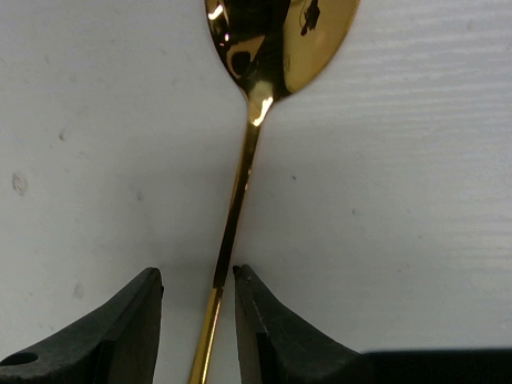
Report fingertip-to-gold spoon at column 280, row 8 range. Report lengths in cm. Answer in JSON. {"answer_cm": 8.7}
